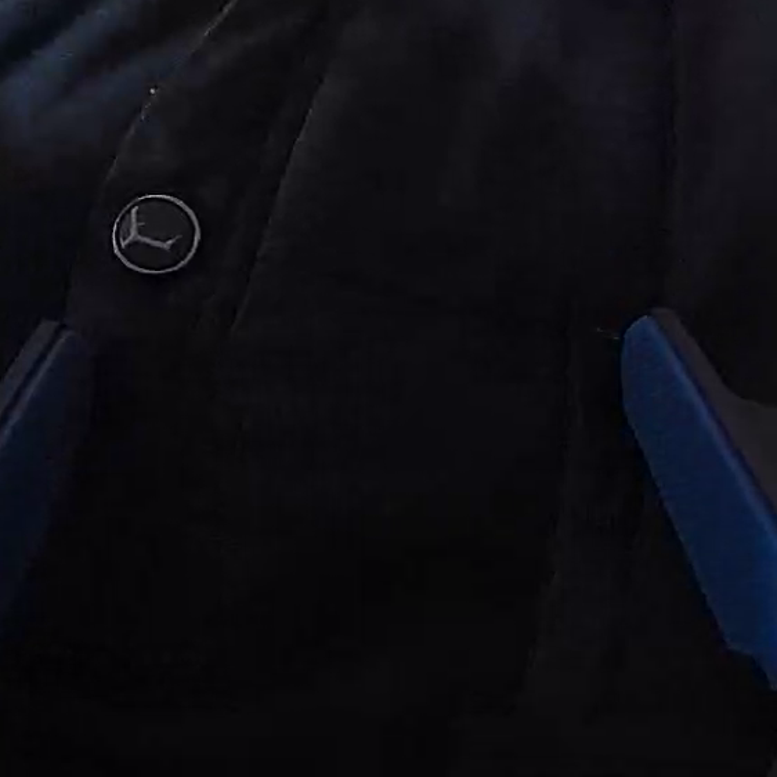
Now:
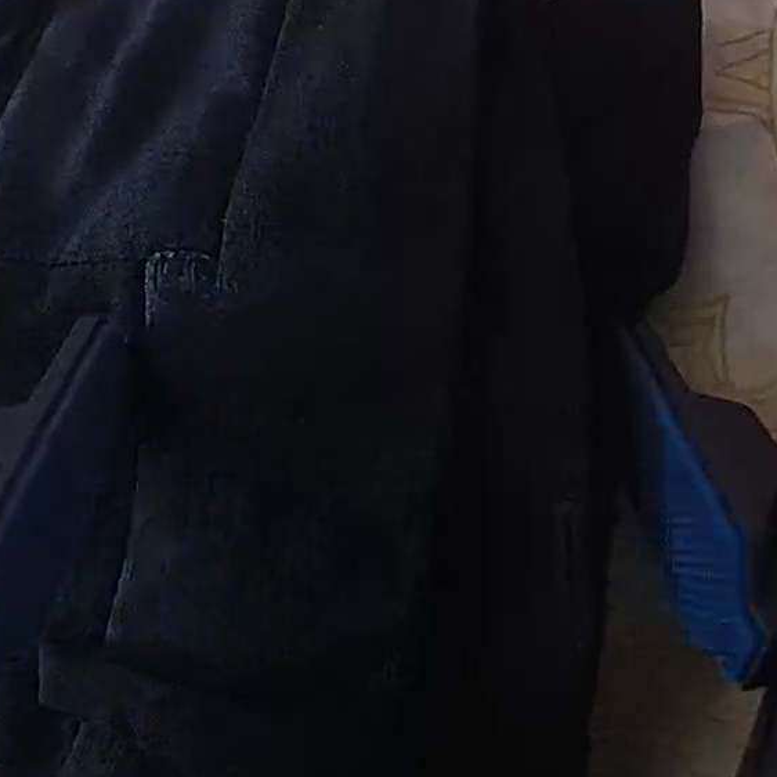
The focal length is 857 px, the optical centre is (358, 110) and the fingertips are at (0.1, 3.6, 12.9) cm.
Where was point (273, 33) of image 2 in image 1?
[665, 118]
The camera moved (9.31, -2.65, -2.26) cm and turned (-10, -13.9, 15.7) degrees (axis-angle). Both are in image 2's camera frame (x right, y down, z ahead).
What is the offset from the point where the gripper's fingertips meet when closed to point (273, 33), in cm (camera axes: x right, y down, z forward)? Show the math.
Match in image 1: (665, 118)
Lens distortion: small
Corrected for the turn = (665, 118) rotated by (10, 13.9, -15.7) degrees = (903, -169)
Disparity in x = 903 − 273 = 630 px
Pixels from centre = 903 − 358 = 545 px
Depth = (focal length × move right − pixels from centre × move ahead) / disparity = (857 × 9.31 − 545 × (-2.26)) / 630 = (7978.67 − (-1231.7)) / 630 = 9210.37 / 630 = 14.6 cm
Right of the camera = (x − centre x) × depth / focal length = (273 − 358) × 14.6 / 857 = -1.4 cm
Down from the camera = (y − centre y) × depth / focal length = (33 − 110) × 14.6 / 857 = -1.3 cm
From the fingertips = (right, down, depth) − fingertips = (-1.4, -1.3, 14.6) − (0.1, 3.6, 12.9) = (-1.5, -4.9, 1.7) cm
Would the fingertips close on that exact spot? no
